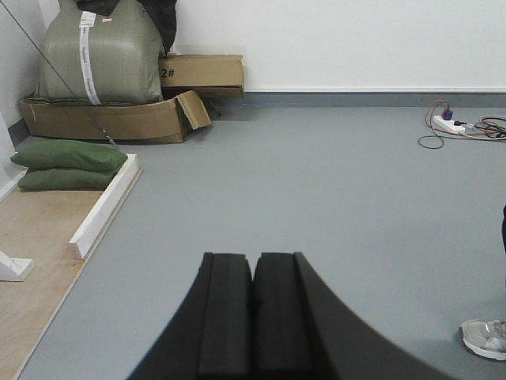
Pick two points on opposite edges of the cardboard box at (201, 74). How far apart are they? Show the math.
Physical size ≈ 24.5 cm
Edges: (201, 55), (201, 95)
Apparent size = 95 - 55 = 40 px
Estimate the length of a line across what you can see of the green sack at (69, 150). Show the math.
Physical size ≈ 12.5 cm
Edges: (68, 167), (70, 140)
Apparent size = √((70 - 68)² + (167 - 140)²) = 27 px
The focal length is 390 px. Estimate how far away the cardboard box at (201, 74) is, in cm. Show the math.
Distance from the camera = focal length · physical size / apparent size = 390 · 24.5 / 40 = 238.9 cm
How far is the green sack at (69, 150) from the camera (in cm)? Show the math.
Distance from the camera = focal length · physical size / apparent size = 390 · 12.5 / 27 = 180.6 cm
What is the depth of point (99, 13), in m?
2.09
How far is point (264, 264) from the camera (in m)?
0.13
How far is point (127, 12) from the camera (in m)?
2.10
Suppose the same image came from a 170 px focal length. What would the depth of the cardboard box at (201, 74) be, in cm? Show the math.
Distance from the camera = focal length · physical size / apparent size = 170 · 24.5 / 40 = 104.1 cm
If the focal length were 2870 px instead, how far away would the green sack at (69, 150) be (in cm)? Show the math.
Distance from the camera = focal length · physical size / apparent size = 2870 · 12.5 / 27 = 1328.7 cm
